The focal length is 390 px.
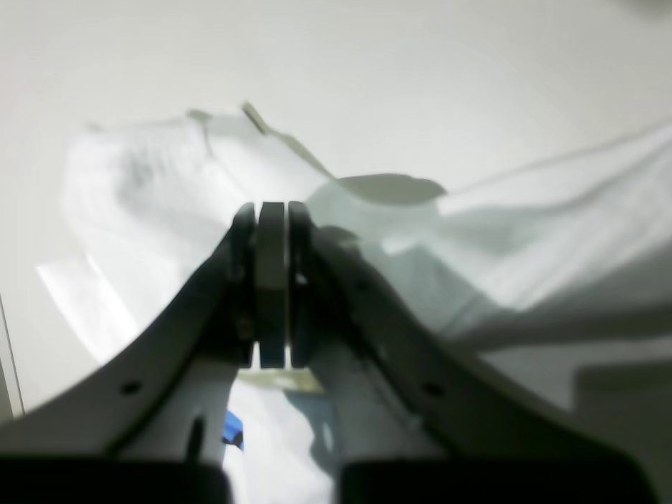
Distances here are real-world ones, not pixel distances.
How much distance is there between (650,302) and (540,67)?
5.7 centimetres

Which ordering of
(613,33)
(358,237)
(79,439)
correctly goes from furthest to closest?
(358,237), (613,33), (79,439)

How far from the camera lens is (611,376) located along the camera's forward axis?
9.6 centimetres

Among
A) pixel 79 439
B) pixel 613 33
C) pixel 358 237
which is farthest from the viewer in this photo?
pixel 358 237

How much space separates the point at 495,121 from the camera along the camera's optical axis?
3.93 inches

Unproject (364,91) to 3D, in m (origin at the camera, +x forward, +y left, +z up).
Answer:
(0.120, -0.008, 0.049)

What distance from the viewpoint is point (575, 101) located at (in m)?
0.09

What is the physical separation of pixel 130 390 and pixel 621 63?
0.361 feet

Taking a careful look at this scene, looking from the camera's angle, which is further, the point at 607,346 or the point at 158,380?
the point at 607,346

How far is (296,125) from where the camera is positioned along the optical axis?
139 millimetres

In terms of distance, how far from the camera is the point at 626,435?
0.10 metres

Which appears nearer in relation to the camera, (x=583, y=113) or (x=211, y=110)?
(x=583, y=113)

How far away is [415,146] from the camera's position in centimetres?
11.4

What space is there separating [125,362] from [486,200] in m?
0.09

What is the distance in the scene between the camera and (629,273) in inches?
3.55

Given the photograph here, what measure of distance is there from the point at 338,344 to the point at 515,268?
0.05m

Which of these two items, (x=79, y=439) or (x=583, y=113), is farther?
(x=583, y=113)

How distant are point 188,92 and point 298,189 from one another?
0.08m

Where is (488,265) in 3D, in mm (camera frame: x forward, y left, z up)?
(108, -40, -4)

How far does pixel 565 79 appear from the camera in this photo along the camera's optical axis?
89mm

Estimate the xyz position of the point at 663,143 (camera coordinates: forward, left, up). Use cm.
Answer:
(8.2, -6.4, 2.2)

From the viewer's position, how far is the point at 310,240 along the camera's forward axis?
9.7 centimetres

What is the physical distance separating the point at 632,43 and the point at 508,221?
4.3cm
